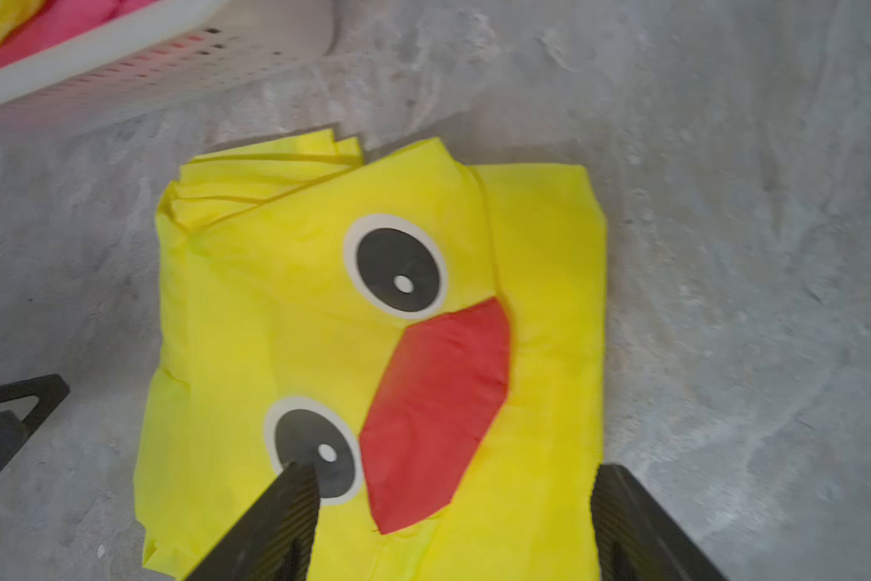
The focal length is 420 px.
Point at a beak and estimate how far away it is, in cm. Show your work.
Location: (443, 384)
Edge pixels: (376, 524), (486, 300)
Size in the image = √((486 − 376)² + (524 − 300)²) = 250 px
Actual size ≈ 12.3 cm
Distance from the camera = focal length × actual size ÷ size in the image = 420 × 12.3 ÷ 250 = 20.7 cm
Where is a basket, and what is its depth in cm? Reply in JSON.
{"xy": [247, 20], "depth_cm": 17.1}
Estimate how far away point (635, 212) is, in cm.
19.7
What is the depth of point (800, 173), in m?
0.182
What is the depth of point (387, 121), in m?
0.243
